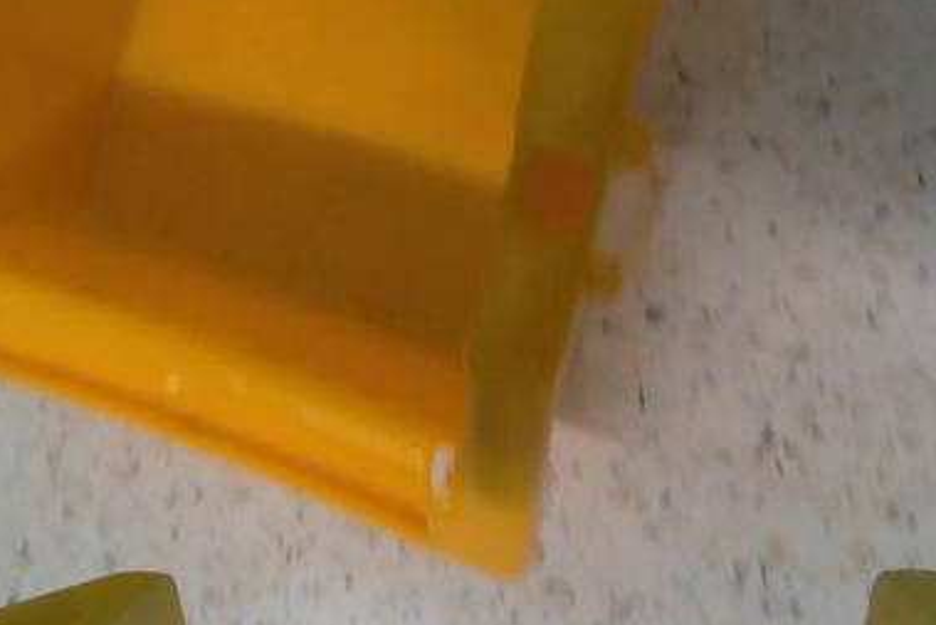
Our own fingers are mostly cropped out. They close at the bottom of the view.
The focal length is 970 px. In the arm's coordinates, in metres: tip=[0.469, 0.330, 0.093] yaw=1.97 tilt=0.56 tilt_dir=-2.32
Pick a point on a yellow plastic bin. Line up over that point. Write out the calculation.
Yellow plastic bin: at (183, 8)
Where the gripper would land: (631, 477)
Offset right in the image ~ -0.085 m
Offset up in the image ~ 0.088 m
Image right, in the arm's axes = (cos(yaw), sin(yaw)) = (cos(1.97), sin(1.97)) = (-0.389, 0.921)
Image up, in the arm's axes = (-sin(yaw), cos(yaw)) = (-0.921, -0.389)
Move = offset right * image right + offset up * image up = -0.085 * (-0.389, 0.921) + 0.088 * (-0.921, -0.389) = (-0.048, -0.113) m
New position = tip + move = (0.469, 0.330) + (-0.048, -0.113) = (0.421, 0.217) m
Distance to move = sqrt((-0.048)**2 + (-0.113)**2) = 0.123 m
Lined up before moving (within 0.02 m)? 0.123 >= 0.02, so no
